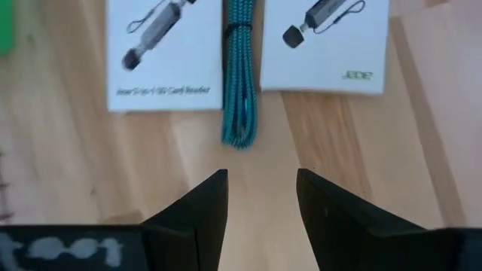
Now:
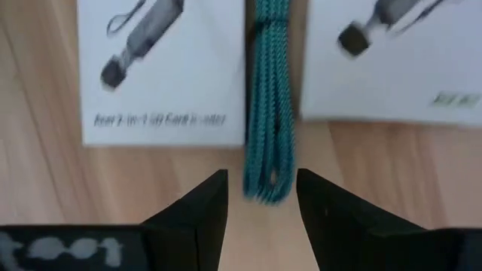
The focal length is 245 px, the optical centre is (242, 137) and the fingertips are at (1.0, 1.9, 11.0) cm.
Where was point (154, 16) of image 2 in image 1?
[160, 21]
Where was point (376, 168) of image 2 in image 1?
[314, 124]
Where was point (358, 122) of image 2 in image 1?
[299, 91]
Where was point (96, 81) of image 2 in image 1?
[118, 65]
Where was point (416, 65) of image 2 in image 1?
[332, 54]
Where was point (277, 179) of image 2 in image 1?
[244, 130]
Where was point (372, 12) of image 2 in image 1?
[304, 19]
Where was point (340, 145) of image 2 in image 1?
[288, 107]
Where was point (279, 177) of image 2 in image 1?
[245, 128]
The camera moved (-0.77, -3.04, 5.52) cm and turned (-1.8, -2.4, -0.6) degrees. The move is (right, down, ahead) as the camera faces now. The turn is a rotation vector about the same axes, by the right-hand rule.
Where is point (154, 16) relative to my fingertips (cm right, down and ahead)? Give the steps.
In image 1: (160, 21)
Lens distortion: small
Corrected for the turn = (160, 21) rotated by (1.8, 2.4, 0.6) degrees = (171, 12)
Parallax in x = 171 - 154 = 17 px
Pixels from centre = 171 - 242 = -71 px
Depth = (focal length × move right - pixels from centre × move ahead) / parallax = (245 × (-0.77) - (-71) × 5.52) / 17 = (-188.65 - (-391.92)) / 17 = 203.27 / 17 = 12.0 cm
Right of the camera = (x - centre x) × depth / focal length = (154 - 242) × 12.0 / 245 = -4.3 cm
Down from the camera = (y - centre y) × depth / focal length = (16 - 137) × 12.0 / 245 = -5.9 cm
Offset = (right, down, depth) - fingertips = (-4.3, -5.9, 12.0) - (1.0, 1.9, 11.0) = (-5.3, -7.8, 1.0) cm
Would the fingertips close on that exact spot? no
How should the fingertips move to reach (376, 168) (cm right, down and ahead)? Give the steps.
In image 1: (314, 124)
Lens distortion: small
Corrected for the turn = (314, 124) rotated by (1.8, 2.4, 0.6) degrees = (326, 117)
Parallax in y = 117 - 168 = -51 px
Pixels from centre = 117 - 137 = -20 px
Depth = (focal length × move down - pixels from centre × move ahead) / parallax = (245 × (-3.04) - (-20) × 5.52) / (-51) = (-744.8 - (-110.4)) / (-51) = -634.4 / (-51) = 12.4 cm
Right of the camera = (x - centre x) × depth / focal length = (376 - 242) × 12.4 / 245 = 6.8 cm
Down from the camera = (y - centre y) × depth / focal length = (168 - 137) × 12.4 / 245 = 1.6 cm
Offset = (right, down, depth) - fingertips = (6.8, 1.6, 12.4) - (1.0, 1.9, 11.0) = (5.8, -0.3, 1.4) cm
Would the fingertips close on that exact spot? no
